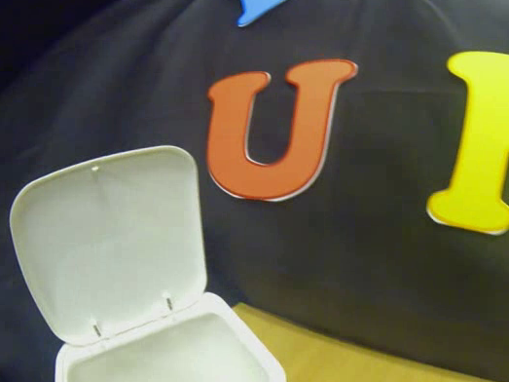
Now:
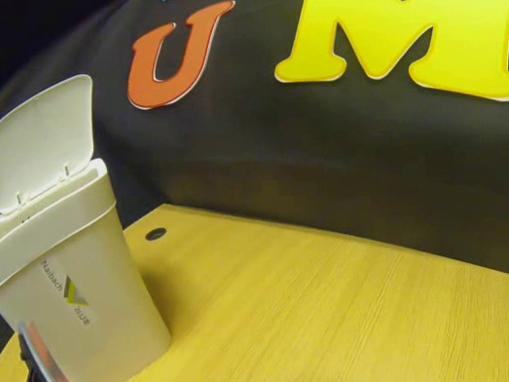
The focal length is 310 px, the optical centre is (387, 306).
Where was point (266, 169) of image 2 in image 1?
[388, 304]
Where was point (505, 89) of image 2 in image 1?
out of view
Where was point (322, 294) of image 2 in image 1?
out of view
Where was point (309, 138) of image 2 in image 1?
[450, 286]
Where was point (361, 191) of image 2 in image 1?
[489, 339]
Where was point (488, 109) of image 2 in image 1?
out of view
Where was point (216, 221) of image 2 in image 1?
[310, 339]
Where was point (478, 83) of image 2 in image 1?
out of view
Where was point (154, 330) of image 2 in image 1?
out of view
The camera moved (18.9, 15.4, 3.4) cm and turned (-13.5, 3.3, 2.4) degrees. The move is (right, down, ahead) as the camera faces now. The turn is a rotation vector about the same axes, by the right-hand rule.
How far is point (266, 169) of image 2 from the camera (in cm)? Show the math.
In image 1: (388, 304)
Lens distortion: too large to triangulate
Depth ≈ 48.1 cm
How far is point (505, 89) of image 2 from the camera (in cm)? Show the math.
In image 1: out of view, so can't triangulate
Depth ≈ 28.4 cm
